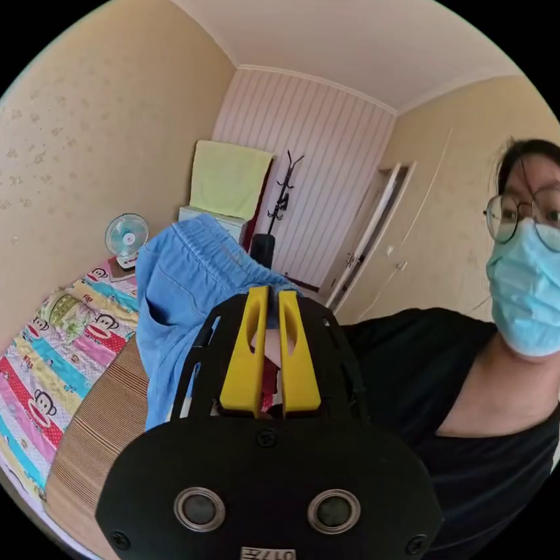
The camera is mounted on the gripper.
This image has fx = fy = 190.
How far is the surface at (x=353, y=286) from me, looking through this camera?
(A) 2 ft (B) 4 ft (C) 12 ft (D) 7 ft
(D)
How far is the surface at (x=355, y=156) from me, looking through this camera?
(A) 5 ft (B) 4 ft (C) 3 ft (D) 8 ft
(D)
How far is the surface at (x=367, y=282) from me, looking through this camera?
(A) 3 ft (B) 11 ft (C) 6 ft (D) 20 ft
(C)
